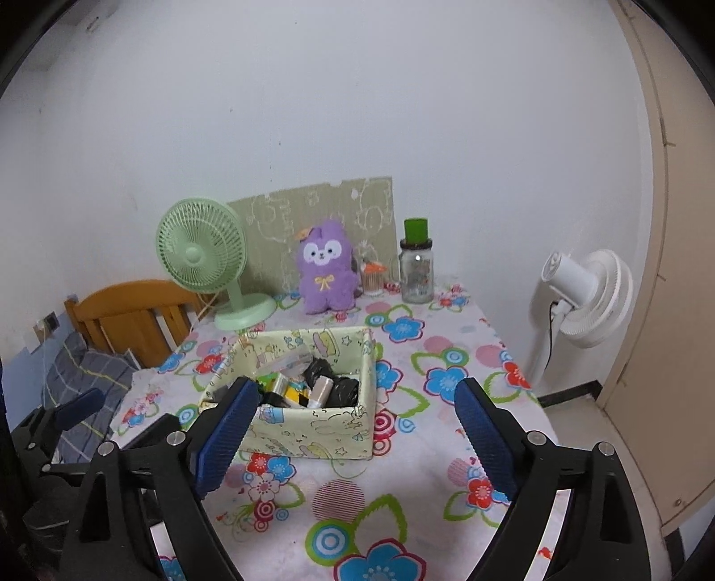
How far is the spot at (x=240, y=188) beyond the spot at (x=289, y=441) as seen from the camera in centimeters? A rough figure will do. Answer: roughly 36 cm
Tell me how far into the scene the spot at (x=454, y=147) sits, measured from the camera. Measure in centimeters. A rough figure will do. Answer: roughly 57 cm
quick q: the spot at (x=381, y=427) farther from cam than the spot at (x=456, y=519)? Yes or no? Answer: yes
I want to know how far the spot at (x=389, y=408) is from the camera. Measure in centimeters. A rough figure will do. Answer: roughly 36 cm
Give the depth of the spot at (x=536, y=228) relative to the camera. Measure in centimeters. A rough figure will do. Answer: roughly 65 cm
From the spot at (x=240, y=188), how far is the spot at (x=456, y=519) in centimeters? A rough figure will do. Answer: roughly 79 cm
